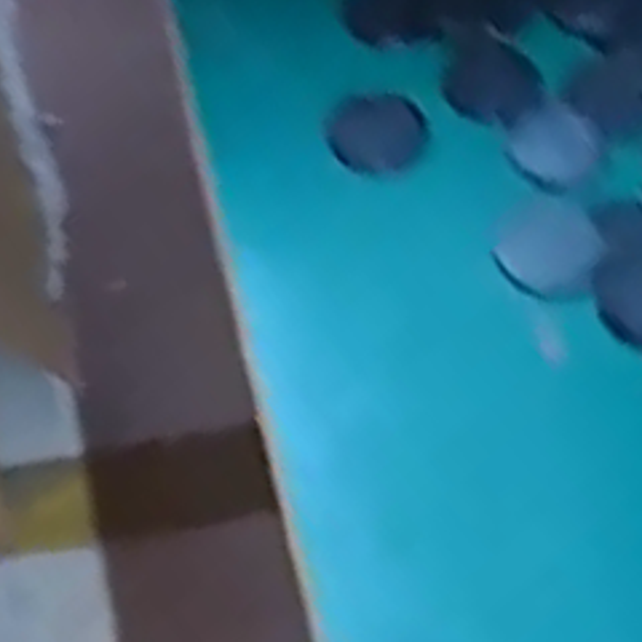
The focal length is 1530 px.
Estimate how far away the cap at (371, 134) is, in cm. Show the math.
Edge pixels: (325, 134), (430, 134)
Actual size ~ 5.3 cm
Size in pixels = 430 - 325 = 105 px
Depth = focal length * actual size / size in pixels = 1530 * 5.3 / 105 = 77.2 cm
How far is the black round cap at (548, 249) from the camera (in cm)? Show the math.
Edge pixels: (491, 252), (604, 252)
Actual size ~ 5.4 cm
Size in pixels = 604 - 491 = 113 px
Depth = focal length * actual size / size in pixels = 1530 * 5.4 / 113 = 73.1 cm
